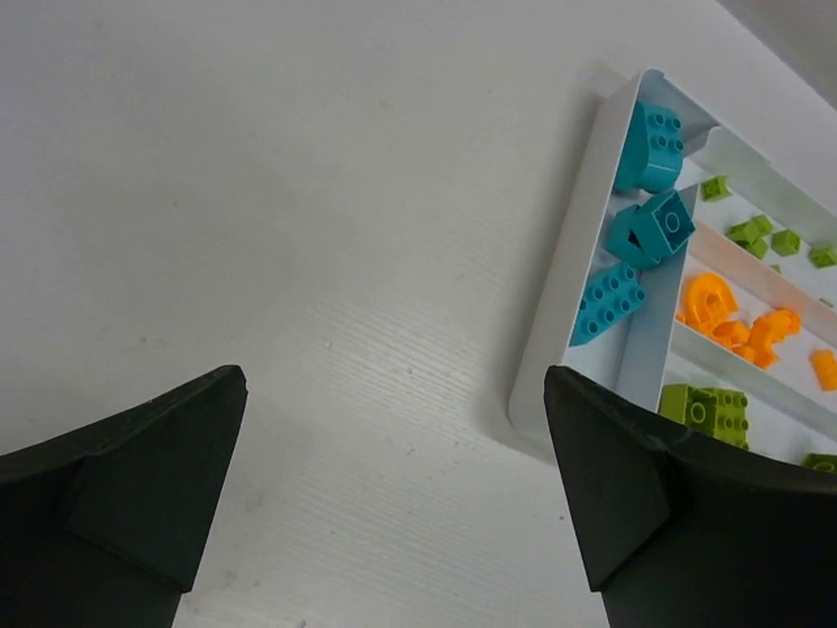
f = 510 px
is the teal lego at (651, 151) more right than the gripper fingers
Yes.
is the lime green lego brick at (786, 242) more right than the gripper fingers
Yes.
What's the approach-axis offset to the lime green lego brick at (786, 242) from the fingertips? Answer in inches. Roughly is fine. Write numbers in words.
Nine inches.
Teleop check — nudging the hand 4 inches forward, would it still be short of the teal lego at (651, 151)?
Yes.
